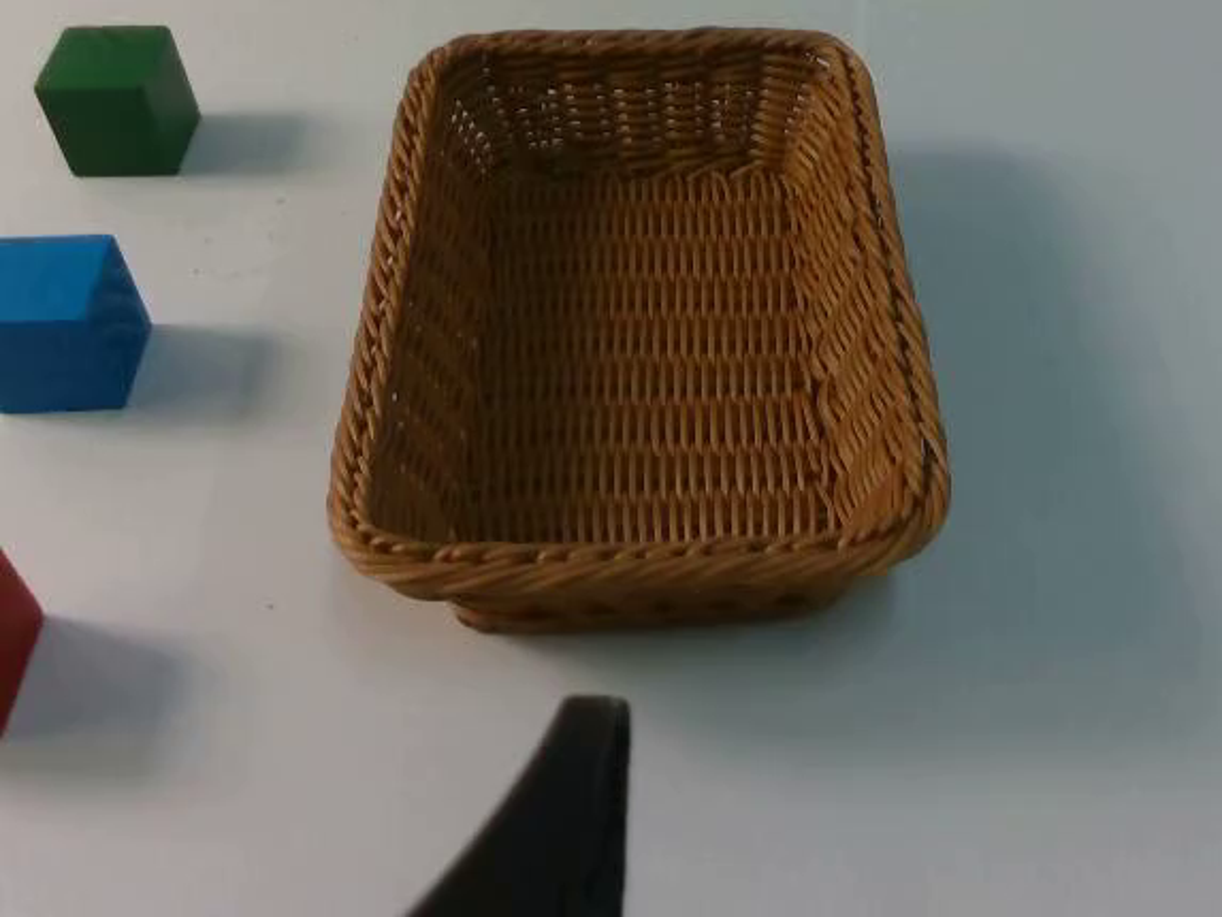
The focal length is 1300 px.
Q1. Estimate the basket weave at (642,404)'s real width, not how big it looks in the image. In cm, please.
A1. 19.6

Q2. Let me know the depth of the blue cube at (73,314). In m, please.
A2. 0.488

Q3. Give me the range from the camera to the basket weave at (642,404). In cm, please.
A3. 51.6

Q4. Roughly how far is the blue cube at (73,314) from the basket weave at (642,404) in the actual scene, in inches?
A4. 8.5

